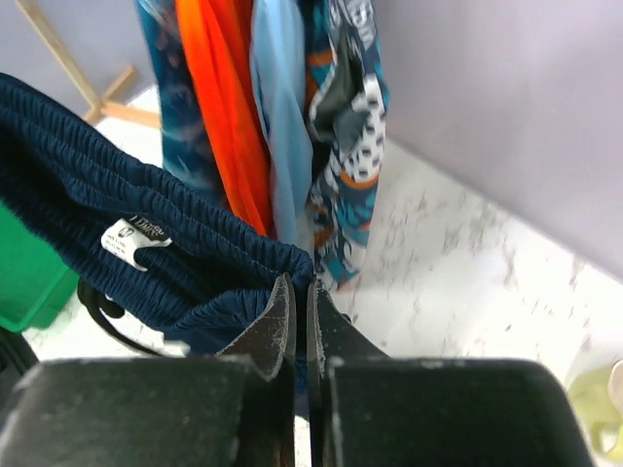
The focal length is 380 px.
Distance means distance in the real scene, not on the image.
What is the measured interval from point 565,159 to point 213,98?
475 mm

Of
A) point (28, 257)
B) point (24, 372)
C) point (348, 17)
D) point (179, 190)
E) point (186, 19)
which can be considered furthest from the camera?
point (28, 257)

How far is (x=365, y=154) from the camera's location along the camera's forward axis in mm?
366

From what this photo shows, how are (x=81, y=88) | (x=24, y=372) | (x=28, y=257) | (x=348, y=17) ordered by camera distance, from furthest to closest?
(x=81, y=88), (x=28, y=257), (x=24, y=372), (x=348, y=17)

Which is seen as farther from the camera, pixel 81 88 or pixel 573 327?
pixel 81 88

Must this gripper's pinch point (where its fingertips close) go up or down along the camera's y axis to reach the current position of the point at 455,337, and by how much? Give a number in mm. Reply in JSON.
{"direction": "down", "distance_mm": 134}

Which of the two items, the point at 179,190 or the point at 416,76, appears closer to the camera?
the point at 179,190

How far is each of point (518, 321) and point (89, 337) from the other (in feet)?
2.21

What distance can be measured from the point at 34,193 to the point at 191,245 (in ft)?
0.34

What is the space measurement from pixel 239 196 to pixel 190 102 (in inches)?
4.70

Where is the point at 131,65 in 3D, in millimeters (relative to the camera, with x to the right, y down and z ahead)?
(-423, -401, 896)

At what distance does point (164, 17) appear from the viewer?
1.111 ft

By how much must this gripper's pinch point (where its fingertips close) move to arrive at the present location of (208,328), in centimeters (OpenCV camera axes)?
(-4.7, 2.5, 3.5)

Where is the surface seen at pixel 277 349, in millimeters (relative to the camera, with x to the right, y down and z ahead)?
(-7, 25, 81)

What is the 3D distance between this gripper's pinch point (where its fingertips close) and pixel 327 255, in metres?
0.46

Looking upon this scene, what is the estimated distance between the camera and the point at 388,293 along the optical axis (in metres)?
0.61

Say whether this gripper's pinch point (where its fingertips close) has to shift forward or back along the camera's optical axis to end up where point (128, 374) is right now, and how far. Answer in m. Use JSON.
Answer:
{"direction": "back", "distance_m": 0.115}

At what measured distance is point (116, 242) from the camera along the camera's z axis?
199mm

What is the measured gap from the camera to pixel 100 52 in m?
0.82

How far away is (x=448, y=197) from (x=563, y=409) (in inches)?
27.26

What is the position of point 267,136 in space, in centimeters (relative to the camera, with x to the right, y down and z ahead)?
(-4.7, -10.8, 42.3)

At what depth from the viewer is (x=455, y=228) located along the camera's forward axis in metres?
0.65

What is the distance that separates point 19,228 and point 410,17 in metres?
0.77

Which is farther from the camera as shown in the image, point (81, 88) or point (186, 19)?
point (81, 88)

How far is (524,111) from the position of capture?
0.52m

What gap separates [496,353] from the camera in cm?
55.4

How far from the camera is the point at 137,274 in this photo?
0.20 m
